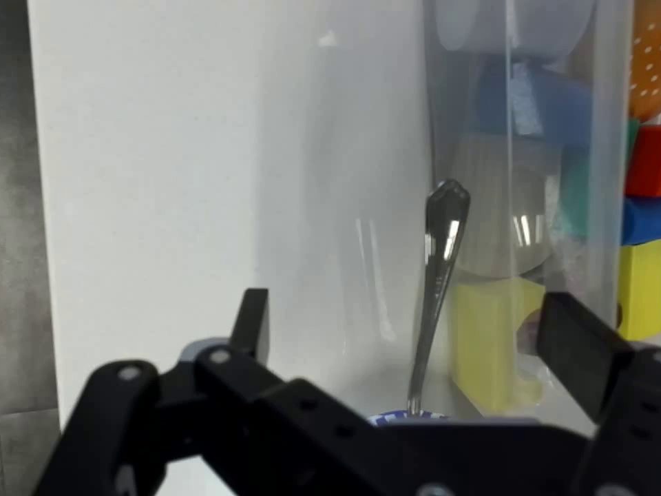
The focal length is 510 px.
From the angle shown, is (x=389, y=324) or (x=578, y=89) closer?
(x=578, y=89)

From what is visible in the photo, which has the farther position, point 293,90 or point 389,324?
point 389,324

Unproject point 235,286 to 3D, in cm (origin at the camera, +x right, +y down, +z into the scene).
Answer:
(-4.2, 1.7, 22.2)

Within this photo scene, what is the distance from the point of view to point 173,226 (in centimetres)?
20.5

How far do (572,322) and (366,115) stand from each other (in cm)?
12.6

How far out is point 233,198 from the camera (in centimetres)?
21.2

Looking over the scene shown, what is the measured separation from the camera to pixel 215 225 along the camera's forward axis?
0.695 feet

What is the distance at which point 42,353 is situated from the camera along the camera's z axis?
3.313 feet

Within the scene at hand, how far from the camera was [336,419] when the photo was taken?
0.088 m

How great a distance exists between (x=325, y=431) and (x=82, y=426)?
0.044 metres

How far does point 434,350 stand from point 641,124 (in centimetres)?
16.0

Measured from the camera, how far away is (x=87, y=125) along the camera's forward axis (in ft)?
0.605

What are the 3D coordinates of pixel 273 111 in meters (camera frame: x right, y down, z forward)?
(-0.024, -0.057, 0.210)

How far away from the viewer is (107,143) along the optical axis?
0.618ft

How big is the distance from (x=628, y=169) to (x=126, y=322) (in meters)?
0.241

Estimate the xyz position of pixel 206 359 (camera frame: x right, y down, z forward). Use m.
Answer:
(-0.028, 0.025, 0.112)

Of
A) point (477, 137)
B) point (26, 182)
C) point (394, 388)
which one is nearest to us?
point (477, 137)

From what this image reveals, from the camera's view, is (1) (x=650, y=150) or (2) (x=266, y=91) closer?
(2) (x=266, y=91)

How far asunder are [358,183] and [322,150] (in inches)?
0.92

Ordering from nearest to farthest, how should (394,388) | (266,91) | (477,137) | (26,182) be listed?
(266,91) < (477,137) < (394,388) < (26,182)

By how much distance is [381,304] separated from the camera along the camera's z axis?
0.829 ft

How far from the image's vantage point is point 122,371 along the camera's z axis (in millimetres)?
104

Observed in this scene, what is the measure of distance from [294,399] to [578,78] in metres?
0.194
